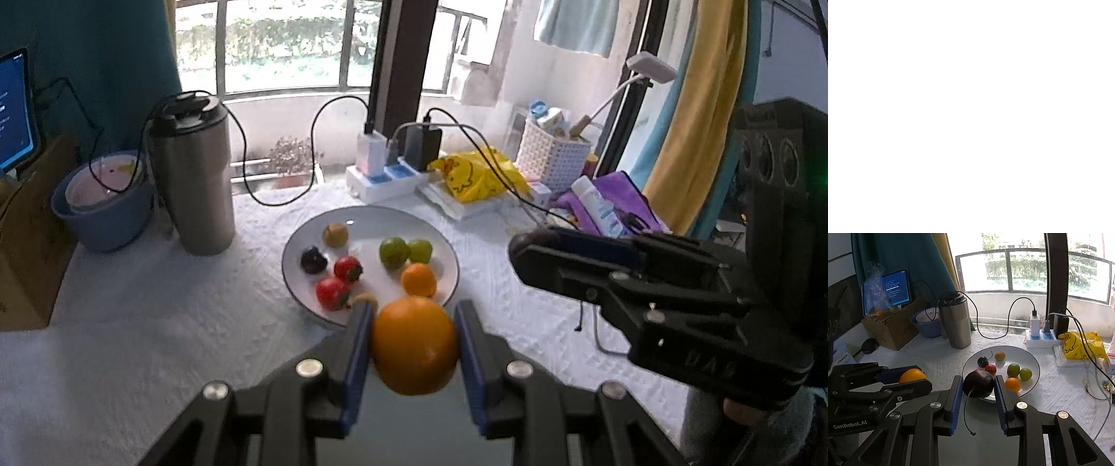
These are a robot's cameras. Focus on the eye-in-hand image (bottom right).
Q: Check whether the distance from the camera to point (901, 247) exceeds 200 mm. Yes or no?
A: Yes.
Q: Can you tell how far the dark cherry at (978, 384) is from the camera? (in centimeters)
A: About 11.2 cm.
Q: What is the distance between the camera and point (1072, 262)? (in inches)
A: About 45.0 in.
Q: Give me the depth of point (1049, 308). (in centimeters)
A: About 40.9 cm.
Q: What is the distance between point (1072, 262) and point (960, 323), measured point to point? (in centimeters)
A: About 183.7 cm.
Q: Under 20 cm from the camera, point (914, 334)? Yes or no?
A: No.
